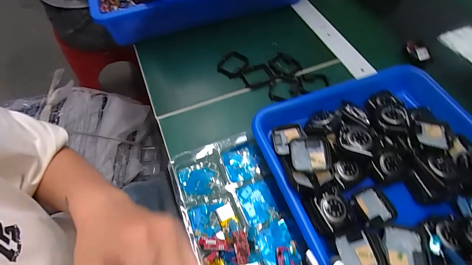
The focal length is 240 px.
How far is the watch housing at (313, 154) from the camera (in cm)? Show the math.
Edge pixels: (290, 155), (331, 155)
Physical size ≈ 4.3 cm
Size in pixels = 331 - 290 = 41 px
Depth = focal length × physical size / size in pixels = 240 × 4.3 / 41 = 25.2 cm
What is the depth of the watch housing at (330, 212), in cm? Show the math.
Edge pixels: (318, 193), (338, 231)
Physical size ≈ 4.2 cm
Size in pixels = √((338 - 318)² + (231 - 193)²) = 43 px
Depth = focal length × physical size / size in pixels = 240 × 4.2 / 43 = 23.4 cm
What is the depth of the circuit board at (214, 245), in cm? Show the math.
Edge pixels: (198, 243), (227, 244)
Physical size ≈ 2.9 cm
Size in pixels = √((227 - 198)² + (244 - 243)²) = 29 px
Depth = focal length × physical size / size in pixels = 240 × 2.9 / 29 = 24.0 cm
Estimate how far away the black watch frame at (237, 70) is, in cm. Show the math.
Edge pixels: (241, 54), (225, 75)
Physical size ≈ 4.2 cm
Size in pixels = √((241 - 225)² + (75 - 54)²) = 26 px
Depth = focal length × physical size / size in pixels = 240 × 4.2 / 26 = 38.8 cm
